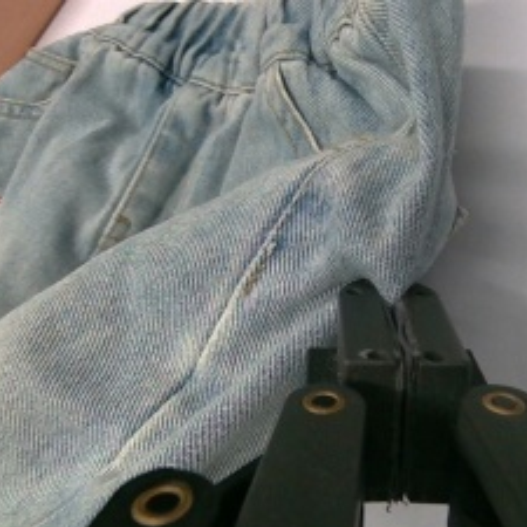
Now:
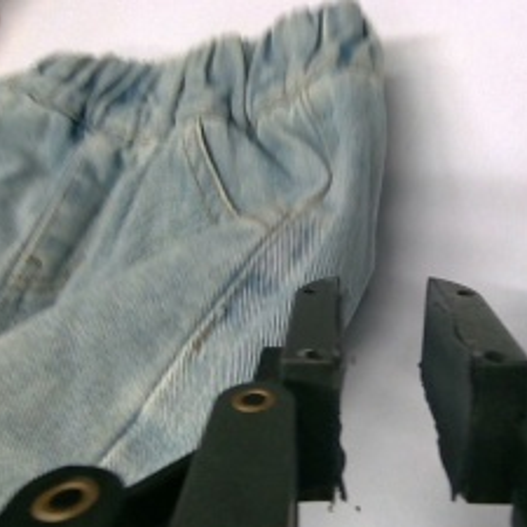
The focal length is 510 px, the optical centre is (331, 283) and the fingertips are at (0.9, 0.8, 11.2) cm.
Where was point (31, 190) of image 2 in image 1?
[122, 148]
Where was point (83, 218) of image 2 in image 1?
[171, 177]
